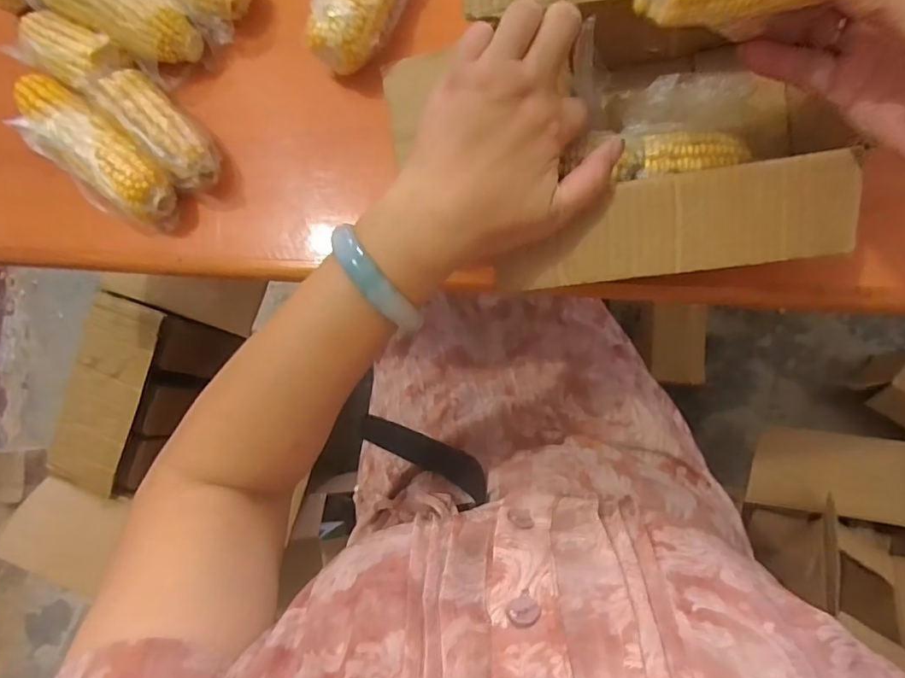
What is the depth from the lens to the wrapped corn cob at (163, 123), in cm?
41.4
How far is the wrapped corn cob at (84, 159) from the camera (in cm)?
42.4
